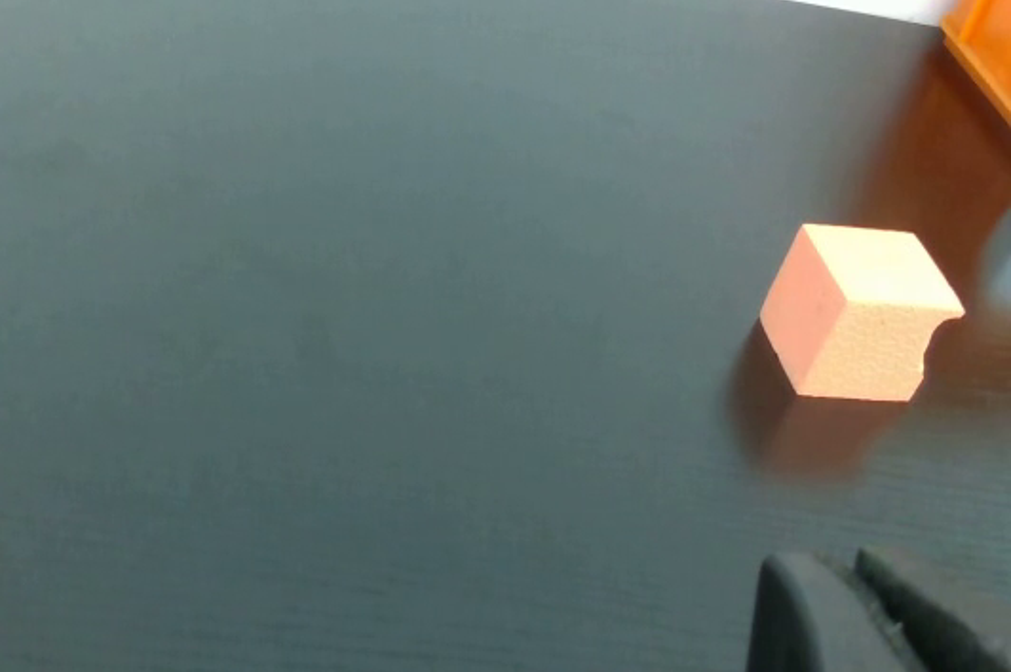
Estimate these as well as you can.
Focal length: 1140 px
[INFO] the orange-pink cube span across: 5.2 cm
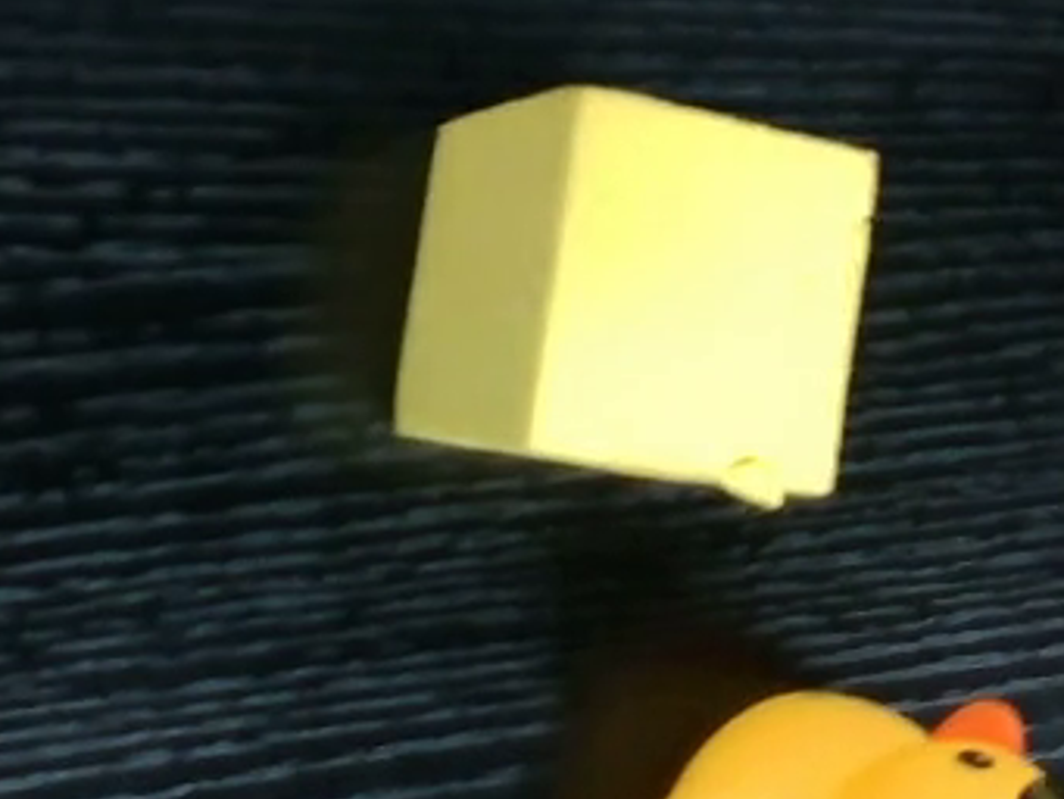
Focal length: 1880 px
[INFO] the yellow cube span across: 5.1 cm
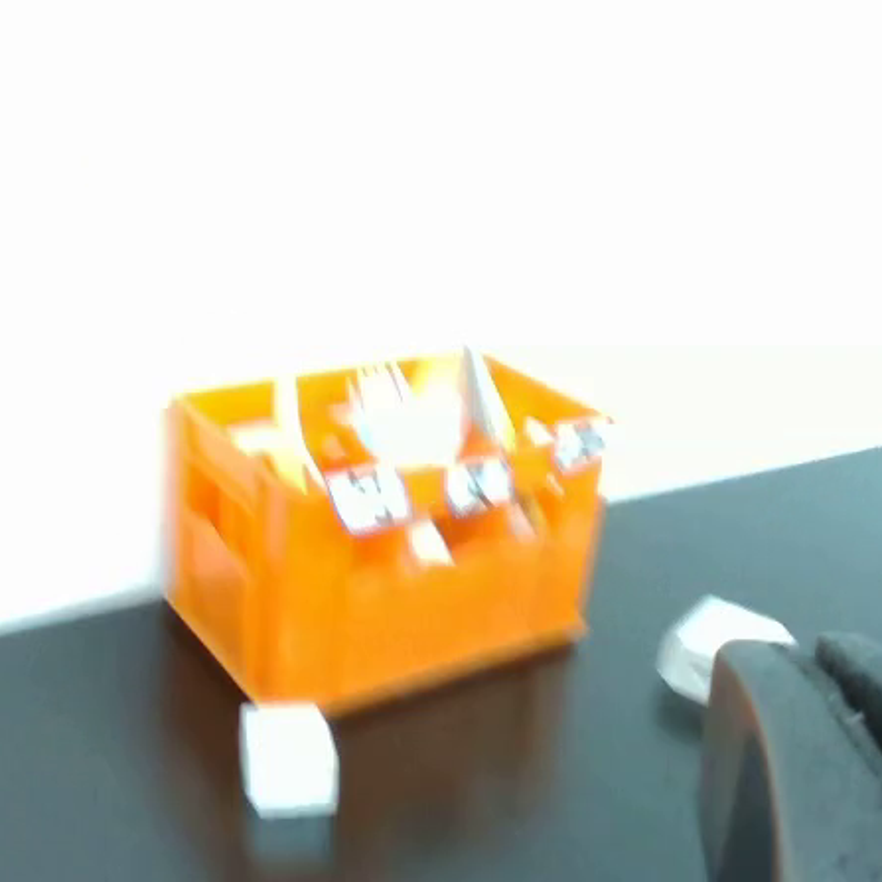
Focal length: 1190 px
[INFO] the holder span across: 23.3 cm
